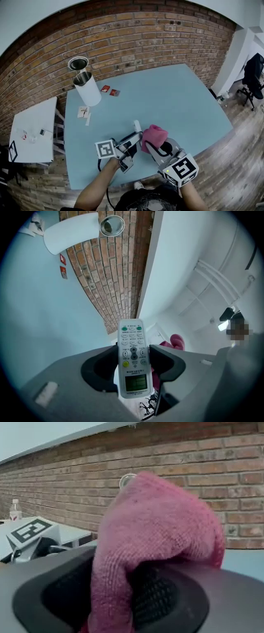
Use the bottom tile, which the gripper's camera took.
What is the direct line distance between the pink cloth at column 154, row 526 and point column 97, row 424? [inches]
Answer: ~33.7 inches
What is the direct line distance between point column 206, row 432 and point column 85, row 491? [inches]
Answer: ~32.8 inches
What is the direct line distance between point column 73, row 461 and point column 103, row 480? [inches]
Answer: ~13.7 inches
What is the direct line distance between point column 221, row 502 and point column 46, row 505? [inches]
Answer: ~53.1 inches
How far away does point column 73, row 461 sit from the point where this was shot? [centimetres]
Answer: Roughly 98.8 centimetres from the viewpoint.
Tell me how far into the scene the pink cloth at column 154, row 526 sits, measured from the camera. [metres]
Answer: About 0.085 metres from the camera.
